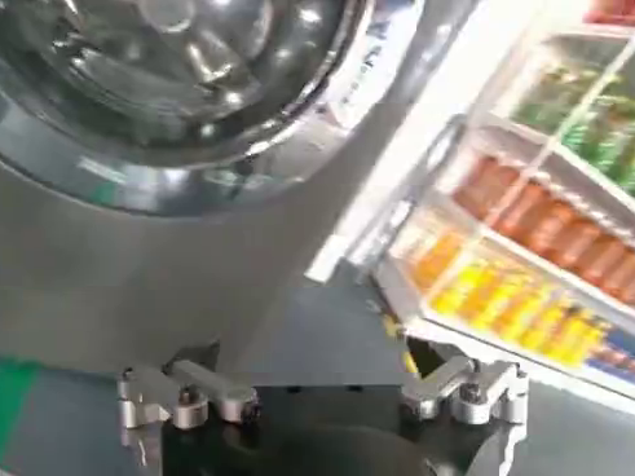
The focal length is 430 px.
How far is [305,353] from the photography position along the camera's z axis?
1.025 meters

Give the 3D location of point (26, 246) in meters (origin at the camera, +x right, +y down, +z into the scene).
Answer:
(-0.361, 0.010, 0.509)

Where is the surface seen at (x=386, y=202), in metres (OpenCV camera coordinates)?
(0.236, -0.123, 1.507)

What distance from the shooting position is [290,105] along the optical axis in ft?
1.688

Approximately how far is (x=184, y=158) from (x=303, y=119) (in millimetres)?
147

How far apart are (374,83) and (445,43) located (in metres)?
0.134

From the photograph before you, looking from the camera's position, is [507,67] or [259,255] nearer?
[259,255]

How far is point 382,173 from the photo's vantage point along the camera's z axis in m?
1.457

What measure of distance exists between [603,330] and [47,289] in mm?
1842

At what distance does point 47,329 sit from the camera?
56.5cm

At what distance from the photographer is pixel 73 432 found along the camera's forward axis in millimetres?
548

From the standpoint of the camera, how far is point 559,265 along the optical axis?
4.846 ft

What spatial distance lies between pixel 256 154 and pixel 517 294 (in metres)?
1.258

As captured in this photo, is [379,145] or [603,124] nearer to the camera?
[379,145]

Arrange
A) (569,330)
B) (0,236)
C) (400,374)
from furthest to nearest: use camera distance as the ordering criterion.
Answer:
(569,330) → (400,374) → (0,236)

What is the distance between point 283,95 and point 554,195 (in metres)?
1.143

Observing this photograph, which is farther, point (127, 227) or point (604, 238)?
point (604, 238)

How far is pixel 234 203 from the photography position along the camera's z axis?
540 mm

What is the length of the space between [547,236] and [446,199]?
0.334 metres

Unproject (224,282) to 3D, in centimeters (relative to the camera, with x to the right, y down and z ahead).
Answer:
(-13.8, 6.6, 62.5)

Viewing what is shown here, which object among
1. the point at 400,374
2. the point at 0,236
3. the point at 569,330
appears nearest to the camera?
the point at 0,236

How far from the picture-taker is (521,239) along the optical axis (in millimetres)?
1407

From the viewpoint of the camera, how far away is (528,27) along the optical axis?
132.5cm
